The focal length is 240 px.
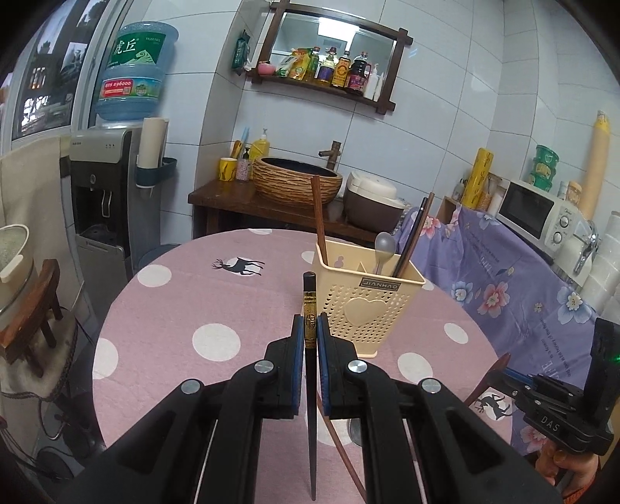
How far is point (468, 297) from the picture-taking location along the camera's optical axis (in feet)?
2.956

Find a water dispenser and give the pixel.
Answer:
(112,186)

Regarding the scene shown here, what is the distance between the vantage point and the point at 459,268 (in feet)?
3.206

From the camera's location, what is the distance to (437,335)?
1.419 feet

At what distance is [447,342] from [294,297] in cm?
33.4

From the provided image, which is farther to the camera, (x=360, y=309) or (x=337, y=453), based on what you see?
(x=360, y=309)

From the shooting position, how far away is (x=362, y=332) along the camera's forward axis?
318 millimetres

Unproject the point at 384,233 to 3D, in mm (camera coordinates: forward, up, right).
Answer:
(333, 39, 108)

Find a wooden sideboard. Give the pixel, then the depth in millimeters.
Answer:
[240, 202], 833 millimeters

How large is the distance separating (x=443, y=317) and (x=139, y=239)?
1.049m

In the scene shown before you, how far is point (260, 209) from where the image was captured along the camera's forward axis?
0.837 meters

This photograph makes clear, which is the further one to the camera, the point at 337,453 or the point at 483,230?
the point at 483,230

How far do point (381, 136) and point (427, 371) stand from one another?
117.0 cm

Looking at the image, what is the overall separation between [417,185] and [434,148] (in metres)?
0.253

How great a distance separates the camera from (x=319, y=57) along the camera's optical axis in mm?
856

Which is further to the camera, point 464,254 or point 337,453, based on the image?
point 464,254

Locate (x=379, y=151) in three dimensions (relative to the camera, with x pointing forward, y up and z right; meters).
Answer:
(1.160, 0.591, 0.376)

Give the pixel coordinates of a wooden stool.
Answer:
(35, 309)

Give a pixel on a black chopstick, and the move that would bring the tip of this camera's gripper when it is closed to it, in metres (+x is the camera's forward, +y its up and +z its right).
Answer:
(309, 295), offset (-0.016, 0.018, -0.001)

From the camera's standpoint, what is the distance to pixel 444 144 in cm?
111.8

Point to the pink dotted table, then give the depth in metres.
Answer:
(216, 295), 0.391 metres

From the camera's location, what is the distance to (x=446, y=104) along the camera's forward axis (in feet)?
3.251
